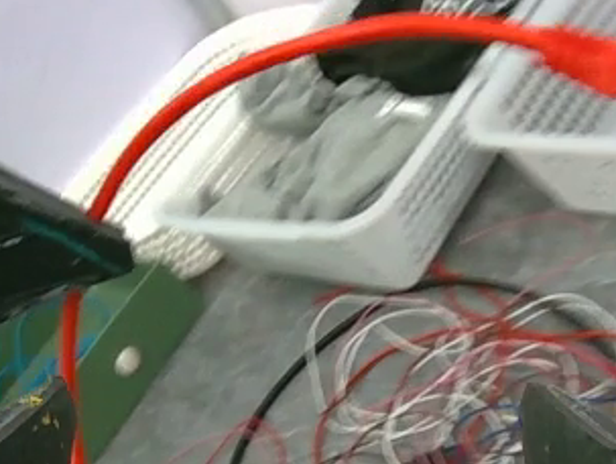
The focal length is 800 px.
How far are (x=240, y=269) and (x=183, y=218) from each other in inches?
4.65

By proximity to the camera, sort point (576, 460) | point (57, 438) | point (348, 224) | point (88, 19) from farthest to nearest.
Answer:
point (88, 19), point (348, 224), point (57, 438), point (576, 460)

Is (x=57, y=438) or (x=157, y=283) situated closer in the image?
(x=57, y=438)

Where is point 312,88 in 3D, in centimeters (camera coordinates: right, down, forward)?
(0.4, -12.6, 71.7)

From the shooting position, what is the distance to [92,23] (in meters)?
0.90

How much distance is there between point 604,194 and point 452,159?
0.11 m

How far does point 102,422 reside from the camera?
26.28 inches

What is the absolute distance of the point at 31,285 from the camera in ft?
0.85

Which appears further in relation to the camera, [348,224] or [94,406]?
[94,406]

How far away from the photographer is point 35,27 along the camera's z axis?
0.85 m

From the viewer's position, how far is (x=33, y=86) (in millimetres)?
856

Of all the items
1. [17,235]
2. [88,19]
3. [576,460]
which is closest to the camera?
[576,460]

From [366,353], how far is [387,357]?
0.02 metres

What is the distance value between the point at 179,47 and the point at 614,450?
3.067 ft

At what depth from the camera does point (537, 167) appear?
21.34 inches

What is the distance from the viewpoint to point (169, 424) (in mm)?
649

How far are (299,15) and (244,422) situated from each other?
487 millimetres

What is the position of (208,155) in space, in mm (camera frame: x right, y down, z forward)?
(-89, -67, 721)

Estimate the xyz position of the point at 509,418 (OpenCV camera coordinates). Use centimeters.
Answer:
(12.2, 11.3, 47.5)

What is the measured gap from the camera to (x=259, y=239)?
574 mm

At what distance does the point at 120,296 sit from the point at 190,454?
0.26m

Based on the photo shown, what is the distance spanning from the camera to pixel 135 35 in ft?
3.08

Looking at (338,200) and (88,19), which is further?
(88,19)
